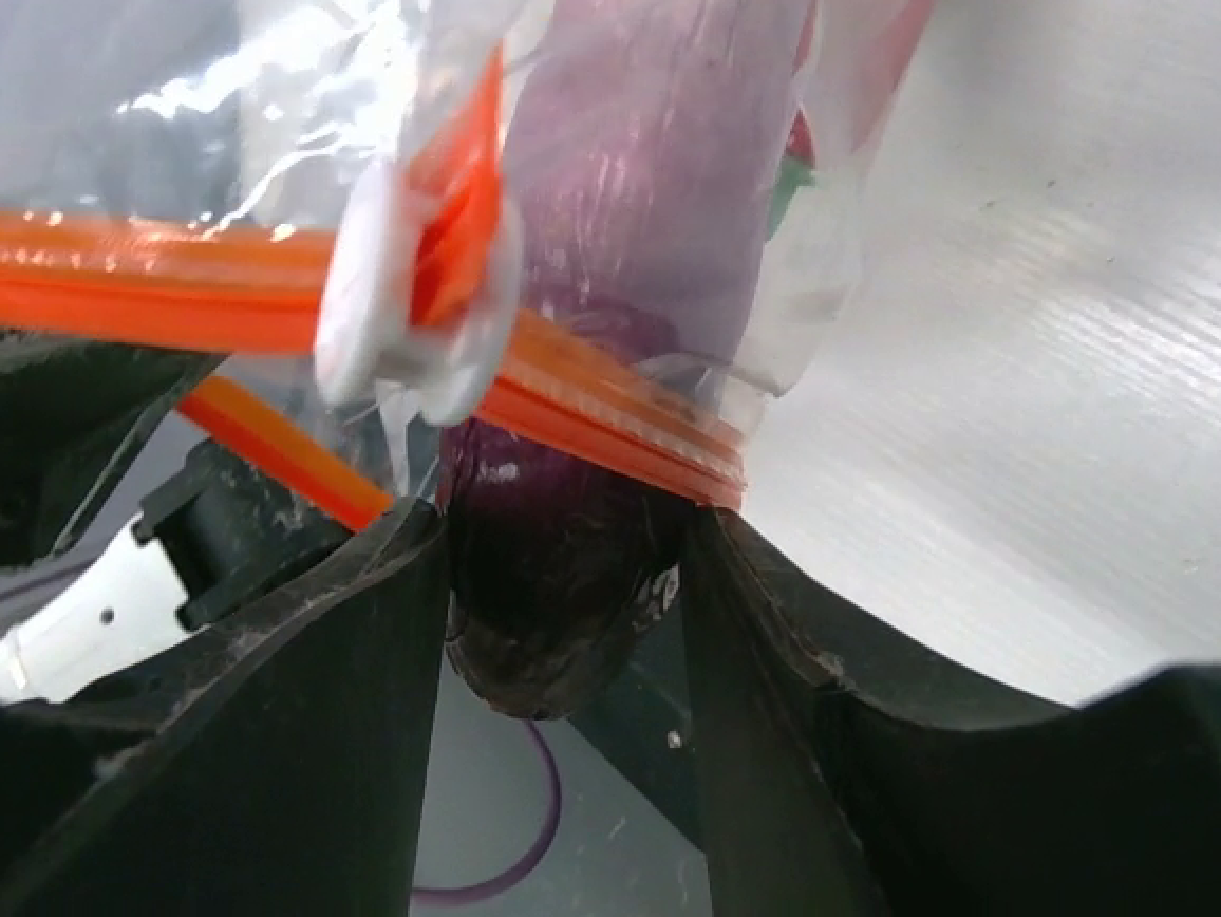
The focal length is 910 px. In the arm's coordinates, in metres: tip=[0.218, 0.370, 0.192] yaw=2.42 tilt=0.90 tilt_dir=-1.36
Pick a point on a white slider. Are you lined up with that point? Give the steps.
White slider: pixel (410, 347)
Going straight down, the gripper lands at: (1010, 307)
Offset right in the picture ≈ 0.021 m, after correcting for the viewing angle (in raw pixels, the point is left of the landing spot)
Offset up in the picture ≈ 0.044 m, after correcting for the viewing angle (in raw pixels, the point is below the landing spot)
Picture right, in the arm's axes = (cos(yaw), sin(yaw)) = (cos(2.42), sin(2.42)) = (-0.751, 0.661)
Picture up, in the arm's axes = (-sin(yaw), cos(yaw)) = (-0.661, -0.751)
Move = offset right × picture right + offset up × picture up = 0.021 × (-0.751, 0.661) + 0.044 × (-0.661, -0.751) = (-0.045, -0.019) m
Goal = tip + move = (0.218, 0.370) + (-0.045, -0.019) = (0.173, 0.351) m
Distance to move = √((-0.045)² + (-0.019)²) = 0.049 m
Lined up (within 0.02 m)? 0.049 ≥ 0.02, so no
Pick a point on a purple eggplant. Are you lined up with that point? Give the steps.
Purple eggplant: pixel (645, 203)
Going straight down, the gripper lands at: (1010, 307)
Offset right in the picture ≈ 0.018 m, after correcting for the viewing angle (in raw pixels, the point is left of the landing spot)
Offset up in the picture ≈ 0.054 m
Picture right, in the arm's axes = (cos(yaw), sin(yaw)) = (cos(2.42), sin(2.42)) = (-0.751, 0.661)
Picture up, in the arm's axes = (-sin(yaw), cos(yaw)) = (-0.661, -0.751)
Move = offset right × picture right + offset up × picture up = 0.018 × (-0.751, 0.661) + 0.054 × (-0.661, -0.751) = (-0.049, -0.029) m
Goal = tip + move = (0.218, 0.370) + (-0.049, -0.029) = (0.169, 0.341) m
Distance to move = √((-0.049)² + (-0.029)²) = 0.057 m
Lined up (within 0.02 m)? 0.057 ≥ 0.02, so no
